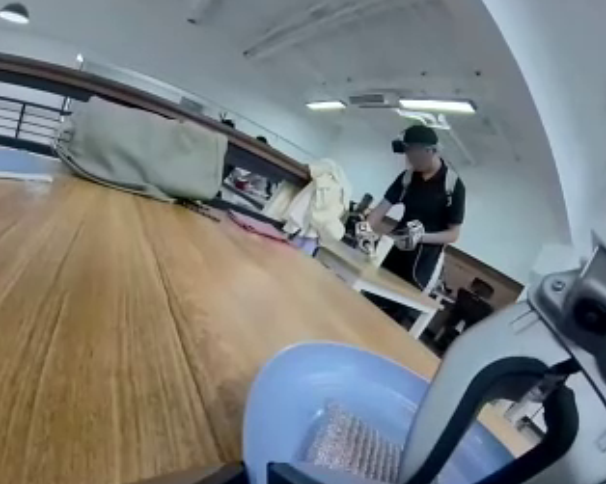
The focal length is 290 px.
**Range to the point at (495,263)? Reply in plain English.**
Somewhere near 3.66 metres.

**What's the camera depth reading for the point at (292,97)? Reply in plain English.**
Looks like 5.69 metres.

**how far away is the point at (83,346) from the camera in this shot
Reply in plain English.**
Looks like 0.13 metres.

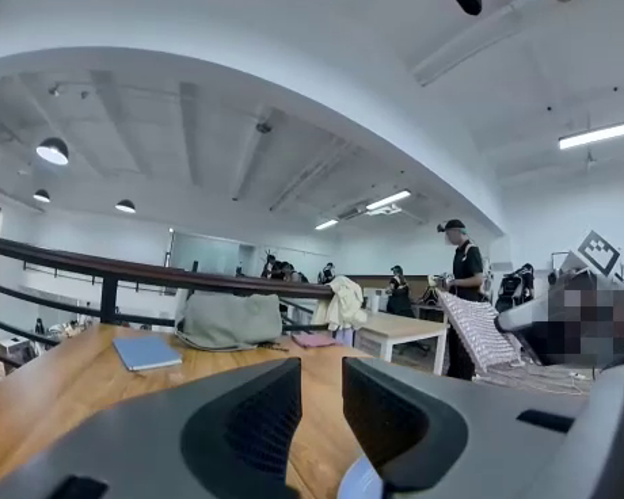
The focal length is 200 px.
**Range to the point at (251,217)? Reply in plain English.**
Somewhere near 5.40 metres.

**What's the camera depth reading for the point at (452,174)? Reply in plain English.**
Looks like 1.88 metres.

**how far away is the point at (296,252) from the camera in this shot
Reply in plain English.**
Looks like 5.52 metres.

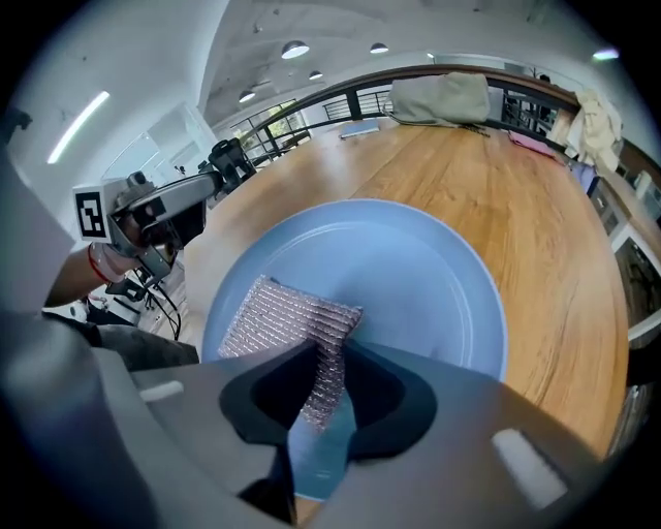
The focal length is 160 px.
**Range to the point at (243,249)? Reply in plain English.**
Somewhere near 0.24 metres.

**What's the camera depth reading for the point at (401,275)? Reply in plain English.**
Looks like 0.13 metres.

**how far away is the point at (441,248) from the camera in this shot
Reply in plain English.**
Looks like 0.11 metres.

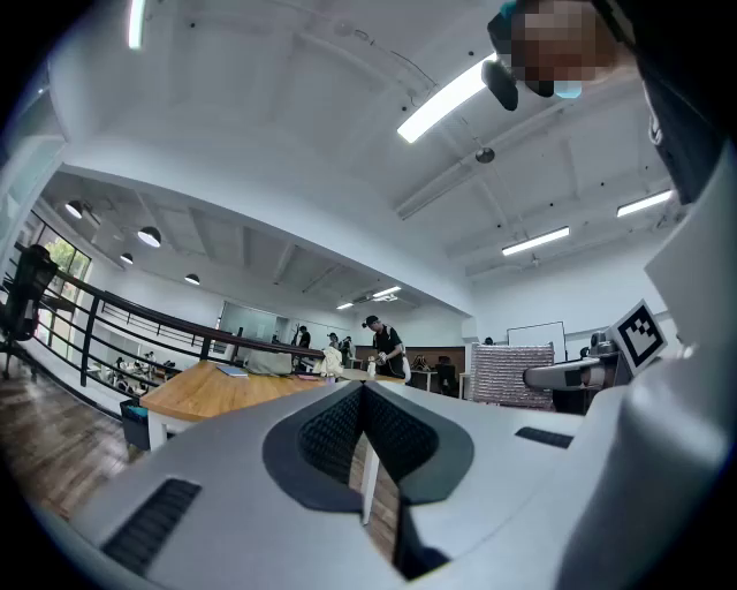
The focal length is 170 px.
**Range to the point at (242,264)? Reply in plain English.**
Somewhere near 4.89 metres.

**What's the camera depth reading for the point at (227,239)? Reply in plain English.**
Looks like 3.82 metres.

**how far away is the point at (518,293) from the camera in this shot
Reply in plain English.**
Looks like 3.14 metres.

